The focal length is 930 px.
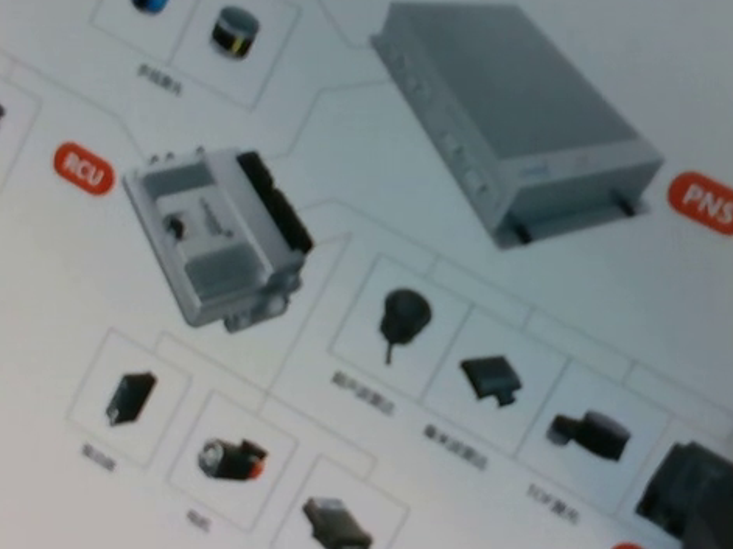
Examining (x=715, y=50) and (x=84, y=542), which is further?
(x=84, y=542)

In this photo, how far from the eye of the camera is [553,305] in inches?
5.12

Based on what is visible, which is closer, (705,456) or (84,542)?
(705,456)

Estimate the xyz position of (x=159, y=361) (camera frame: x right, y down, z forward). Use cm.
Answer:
(-3.2, 1.4, 14.6)

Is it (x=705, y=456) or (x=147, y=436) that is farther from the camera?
(x=147, y=436)

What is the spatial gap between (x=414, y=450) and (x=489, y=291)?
0.083 feet

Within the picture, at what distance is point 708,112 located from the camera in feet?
0.415

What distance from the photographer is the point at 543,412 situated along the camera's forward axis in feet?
0.425

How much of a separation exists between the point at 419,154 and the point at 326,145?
1.4cm

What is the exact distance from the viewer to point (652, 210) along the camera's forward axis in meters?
0.127

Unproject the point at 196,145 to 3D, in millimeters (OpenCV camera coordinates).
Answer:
(-26, -20, 145)

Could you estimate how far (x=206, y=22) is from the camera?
5.75 inches

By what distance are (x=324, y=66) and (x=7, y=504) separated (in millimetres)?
87

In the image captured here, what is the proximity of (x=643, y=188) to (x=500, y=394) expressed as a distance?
0.034m

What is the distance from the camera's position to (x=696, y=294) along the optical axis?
12.5 cm

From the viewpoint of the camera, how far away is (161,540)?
14.5 centimetres

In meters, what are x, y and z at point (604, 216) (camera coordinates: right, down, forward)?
(0.033, -0.008, 0.129)

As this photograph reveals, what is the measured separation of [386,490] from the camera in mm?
135

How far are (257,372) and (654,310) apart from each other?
0.058 meters

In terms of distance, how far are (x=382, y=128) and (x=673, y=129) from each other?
40mm

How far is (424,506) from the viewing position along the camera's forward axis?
134 mm
